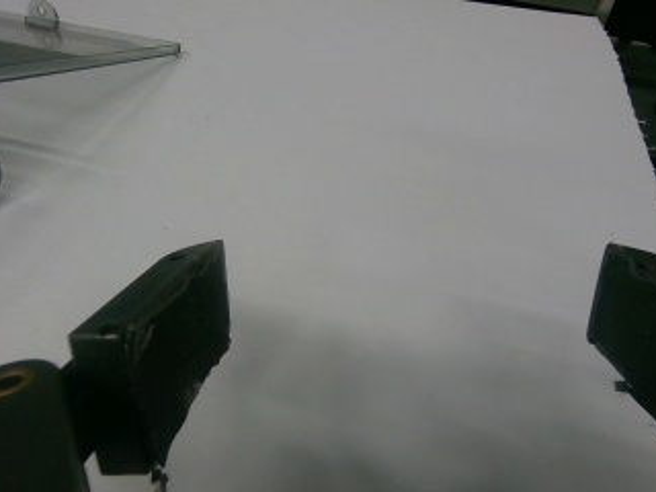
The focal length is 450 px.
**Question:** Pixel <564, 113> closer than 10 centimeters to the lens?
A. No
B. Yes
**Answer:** A

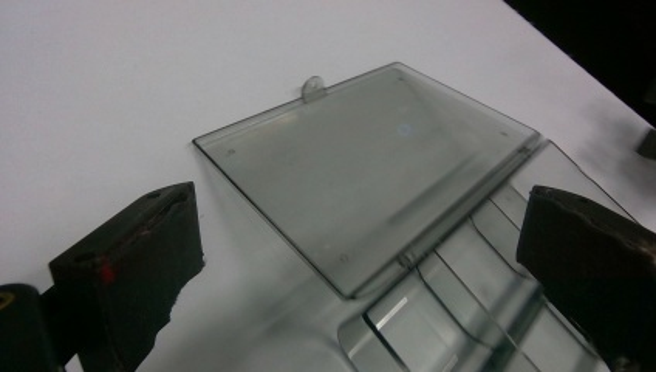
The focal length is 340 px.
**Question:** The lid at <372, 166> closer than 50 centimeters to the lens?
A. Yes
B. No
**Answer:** A

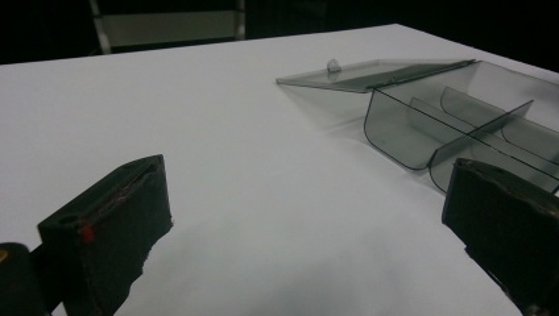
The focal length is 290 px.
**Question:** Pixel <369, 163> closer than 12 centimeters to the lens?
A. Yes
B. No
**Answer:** B

